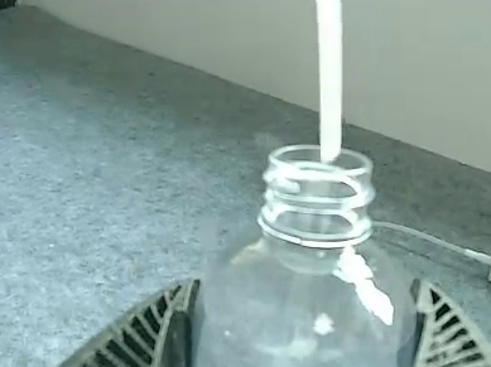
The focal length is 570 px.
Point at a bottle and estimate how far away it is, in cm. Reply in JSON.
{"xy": [306, 313], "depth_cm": 10.3}
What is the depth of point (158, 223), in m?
0.355
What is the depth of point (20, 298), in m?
0.290
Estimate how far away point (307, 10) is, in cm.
49.8
